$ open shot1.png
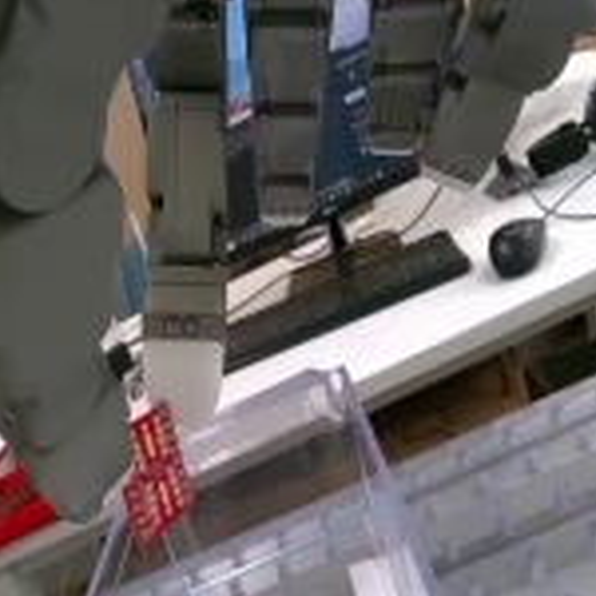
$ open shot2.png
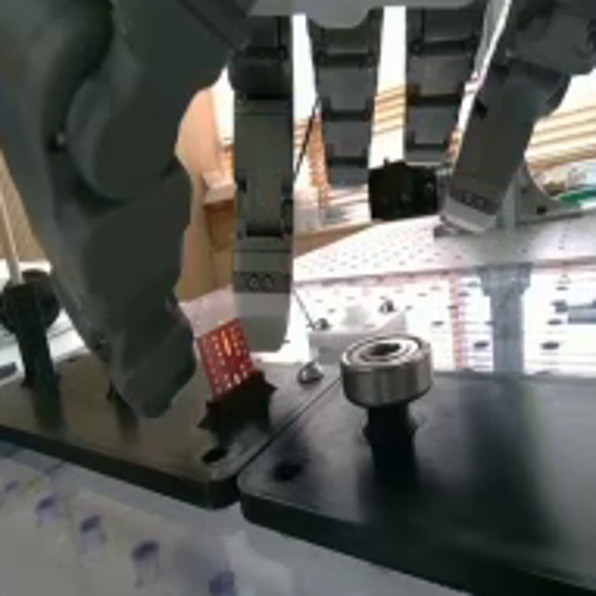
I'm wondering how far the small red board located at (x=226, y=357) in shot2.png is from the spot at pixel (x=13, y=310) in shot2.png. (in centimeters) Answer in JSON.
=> {"value_cm": 14.4}
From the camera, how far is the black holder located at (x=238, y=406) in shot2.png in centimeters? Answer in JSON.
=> {"value_cm": 14.5}
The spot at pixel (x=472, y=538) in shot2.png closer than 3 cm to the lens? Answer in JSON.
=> {"value": false}
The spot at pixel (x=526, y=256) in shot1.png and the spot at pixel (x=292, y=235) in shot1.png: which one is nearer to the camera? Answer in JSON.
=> {"value": "spot at pixel (x=526, y=256) in shot1.png"}
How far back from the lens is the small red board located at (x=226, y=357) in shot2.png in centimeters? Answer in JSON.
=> {"value_cm": 14.7}
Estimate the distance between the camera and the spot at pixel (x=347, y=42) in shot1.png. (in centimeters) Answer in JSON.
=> {"value_cm": 92.2}
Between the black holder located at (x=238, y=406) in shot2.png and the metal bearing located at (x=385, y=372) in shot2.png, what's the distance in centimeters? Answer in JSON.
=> {"value_cm": 6.1}
